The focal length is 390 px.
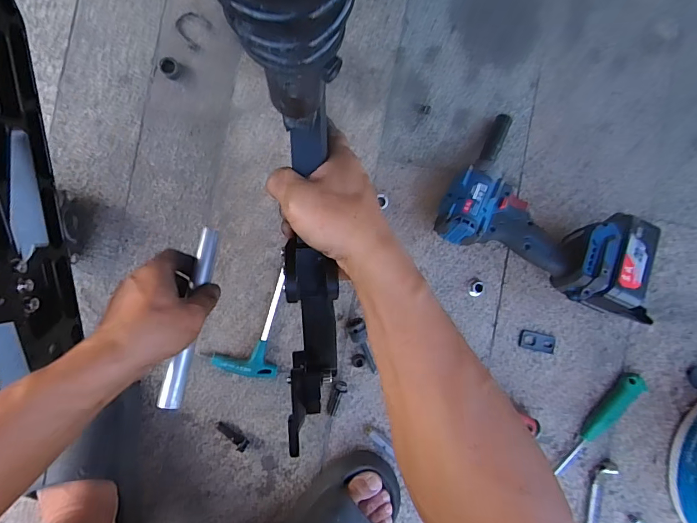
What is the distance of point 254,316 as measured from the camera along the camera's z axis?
1.649 feet

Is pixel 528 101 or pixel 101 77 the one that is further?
pixel 528 101

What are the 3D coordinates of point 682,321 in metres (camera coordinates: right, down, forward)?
(0.471, 0.085, 0.550)

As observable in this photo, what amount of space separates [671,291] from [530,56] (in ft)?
1.281

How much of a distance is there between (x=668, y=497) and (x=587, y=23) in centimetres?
67.8

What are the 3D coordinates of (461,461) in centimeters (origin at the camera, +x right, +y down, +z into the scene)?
(6.3, 11.2, 21.8)

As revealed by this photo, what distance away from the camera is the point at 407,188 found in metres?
0.525

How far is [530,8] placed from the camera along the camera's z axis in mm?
537

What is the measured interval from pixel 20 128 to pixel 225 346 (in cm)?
30.4

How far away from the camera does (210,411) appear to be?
0.497 meters

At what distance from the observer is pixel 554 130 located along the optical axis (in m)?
0.545

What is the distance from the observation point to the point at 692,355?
54.9 cm

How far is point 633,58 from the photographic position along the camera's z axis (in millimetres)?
555

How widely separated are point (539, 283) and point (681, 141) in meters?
0.302

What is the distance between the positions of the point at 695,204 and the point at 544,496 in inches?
21.81

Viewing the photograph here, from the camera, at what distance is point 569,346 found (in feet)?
1.795

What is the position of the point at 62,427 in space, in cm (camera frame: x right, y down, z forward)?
(-18.1, 10.5, 24.6)

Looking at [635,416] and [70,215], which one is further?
[635,416]

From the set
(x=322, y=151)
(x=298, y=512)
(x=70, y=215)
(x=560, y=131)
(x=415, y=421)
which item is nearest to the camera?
(x=415, y=421)

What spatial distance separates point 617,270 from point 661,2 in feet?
1.351

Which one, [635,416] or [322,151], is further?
[635,416]

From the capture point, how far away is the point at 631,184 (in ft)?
1.845

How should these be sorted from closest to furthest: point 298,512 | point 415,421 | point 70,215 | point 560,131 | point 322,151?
point 415,421 < point 322,151 < point 70,215 < point 298,512 < point 560,131
